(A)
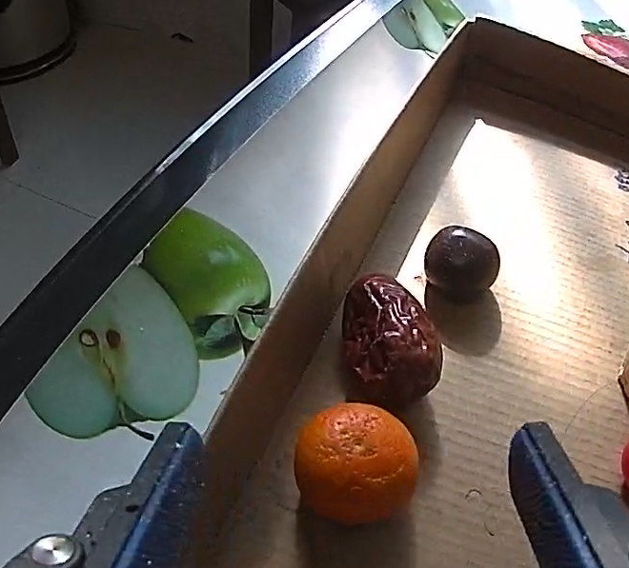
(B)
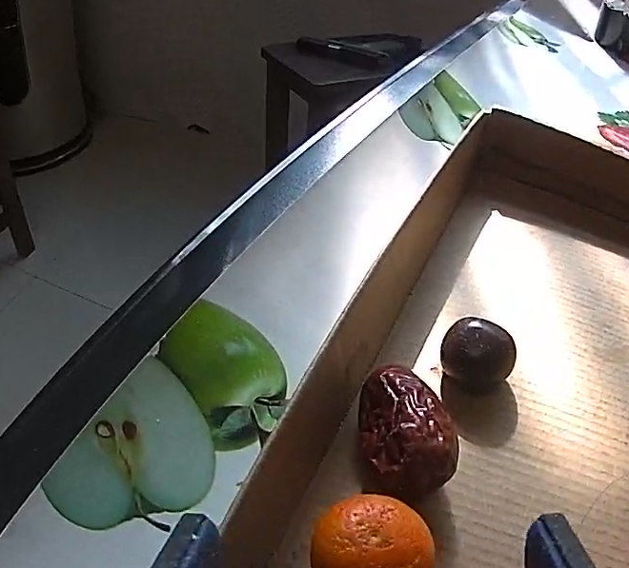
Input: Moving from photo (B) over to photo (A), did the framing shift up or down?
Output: down
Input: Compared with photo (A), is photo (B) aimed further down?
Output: no
